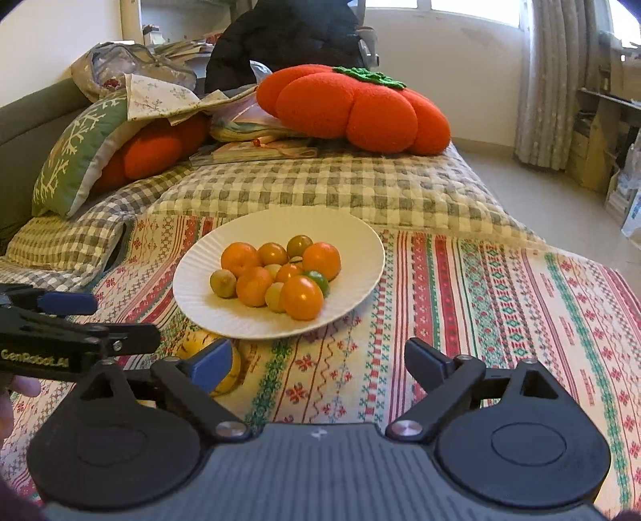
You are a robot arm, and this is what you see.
Operator: Would a gripper starting at the right edge of the image have more or less risk of hitting the patterned cloth at (497,303) than one at the left edge?
Robot: more
Operator: If this picture were projected onto a translucent screen, which side would the patterned cloth at (497,303) be on for someone watching from behind it: left or right?
Robot: left
